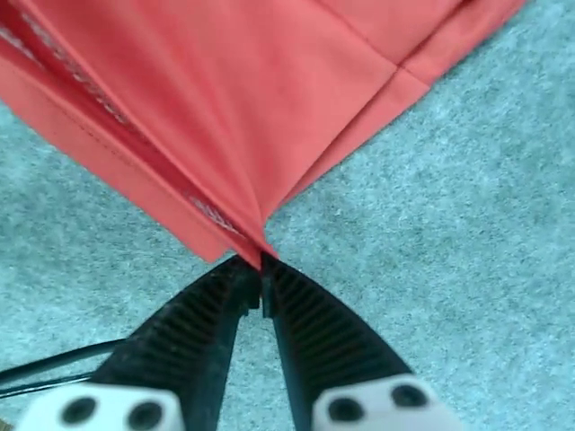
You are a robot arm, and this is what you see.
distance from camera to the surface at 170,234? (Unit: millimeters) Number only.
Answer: 158
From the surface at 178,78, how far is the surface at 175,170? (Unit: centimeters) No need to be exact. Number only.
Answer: 3
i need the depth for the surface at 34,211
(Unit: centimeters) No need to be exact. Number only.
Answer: 15
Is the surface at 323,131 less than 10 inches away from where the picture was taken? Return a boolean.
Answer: true
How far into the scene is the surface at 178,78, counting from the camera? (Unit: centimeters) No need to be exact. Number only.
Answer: 13
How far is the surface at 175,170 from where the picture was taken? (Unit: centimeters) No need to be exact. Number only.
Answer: 14
